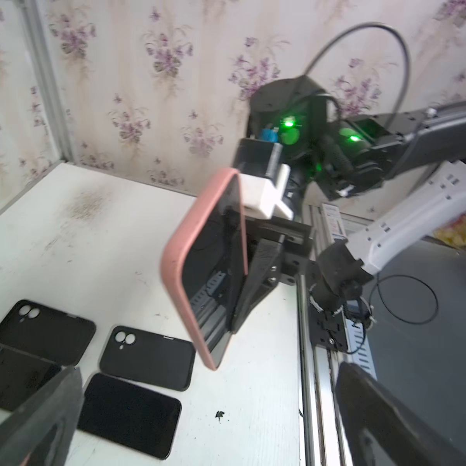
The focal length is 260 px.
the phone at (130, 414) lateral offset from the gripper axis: 4.6 inches to the left
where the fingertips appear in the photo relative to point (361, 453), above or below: above
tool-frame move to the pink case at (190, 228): 0.3 inches to the left, 1.4 inches up, 1.8 inches forward
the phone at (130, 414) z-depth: 15.1 inches
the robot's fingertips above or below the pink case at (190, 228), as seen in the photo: below
